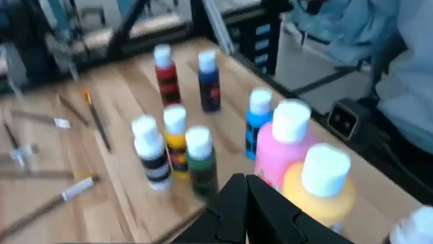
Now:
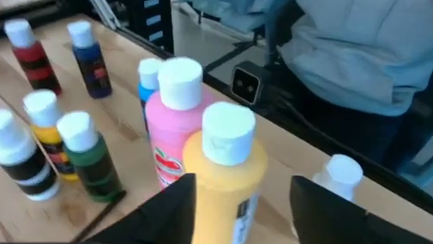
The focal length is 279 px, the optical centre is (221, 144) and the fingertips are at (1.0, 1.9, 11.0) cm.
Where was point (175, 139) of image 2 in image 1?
[278, 165]
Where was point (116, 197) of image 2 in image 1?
[211, 198]
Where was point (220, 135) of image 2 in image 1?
[319, 172]
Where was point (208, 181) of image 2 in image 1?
[302, 206]
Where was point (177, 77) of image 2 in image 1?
[290, 118]
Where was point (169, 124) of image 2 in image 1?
[276, 152]
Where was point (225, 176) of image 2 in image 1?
[317, 205]
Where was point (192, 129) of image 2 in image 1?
[293, 159]
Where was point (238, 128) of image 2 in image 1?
[336, 169]
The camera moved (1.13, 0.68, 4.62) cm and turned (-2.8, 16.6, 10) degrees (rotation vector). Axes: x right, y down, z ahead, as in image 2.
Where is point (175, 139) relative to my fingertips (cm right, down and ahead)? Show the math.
Match in image 1: (278, 165)
Lens distortion: small
Corrected for the turn = (278, 165) rotated by (2.8, -16.6, -10) degrees = (198, 148)
Disparity in x = 198 - 175 = 23 px
Pixels from centre = 198 - 221 = -23 px
Depth = (focal length · move right - pixels from centre · move ahead) / disparity = (279 · 1.13 - (-23) · 4.62) / 23 = (315.27 - (-106.26)) / 23 = 421.53 / 23 = 18.3 cm
Right of the camera = (x - centre x) · depth / focal length = (175 - 221) · 18.3 / 279 = -3.0 cm
Down from the camera = (y - centre y) · depth / focal length = (139 - 144) · 18.3 / 279 = -0.3 cm
Offset = (right, down, depth) - fingertips = (-3.0, -0.3, 18.3) - (1.0, 1.9, 11.0) = (-4.0, -2.2, 7.3) cm
Is that point where the fingertips would close? no
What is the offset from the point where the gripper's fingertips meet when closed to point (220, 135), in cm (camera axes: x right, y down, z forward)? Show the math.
Match in image 1: (319, 172)
Lens distortion: small
Corrected for the turn = (319, 172) rotated by (2.8, -16.6, -10) degrees = (237, 147)
Disparity in x = 237 - 220 = 17 px
Pixels from centre = 237 - 221 = 16 px
Depth = (focal length · move right - pixels from centre · move ahead) / disparity = (279 · 1.13 - 16 · 4.62) / 17 = (315.27 - 73.92) / 17 = 241.35 / 17 = 14.2 cm
Right of the camera = (x - centre x) · depth / focal length = (220 - 221) · 14.2 / 279 = -0.1 cm
Down from the camera = (y - centre y) · depth / focal length = (135 - 144) · 14.2 / 279 = -0.5 cm
Offset = (right, down, depth) - fingertips = (-0.1, -0.5, 14.2) - (1.0, 1.9, 11.0) = (-1.1, -2.4, 3.2) cm
Is that point where the fingertips would close? no
